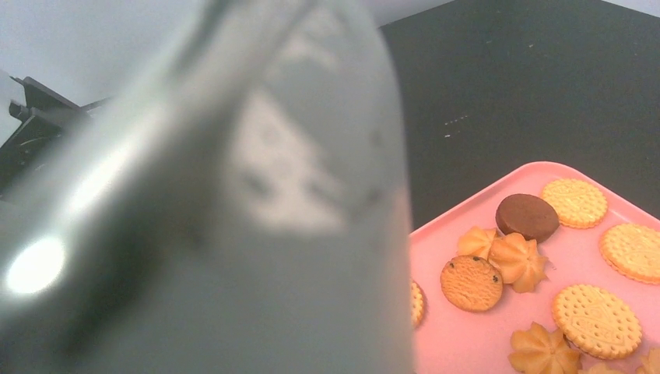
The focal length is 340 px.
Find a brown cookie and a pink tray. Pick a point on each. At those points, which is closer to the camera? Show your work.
Brown cookie: pixel (525, 216), depth ≈ 26.7 cm
Pink tray: pixel (461, 338), depth ≈ 23.0 cm
Depths: 23.0 < 26.7
Answer: pink tray
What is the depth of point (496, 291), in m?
0.23
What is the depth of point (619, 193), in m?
0.29
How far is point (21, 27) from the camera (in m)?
0.43
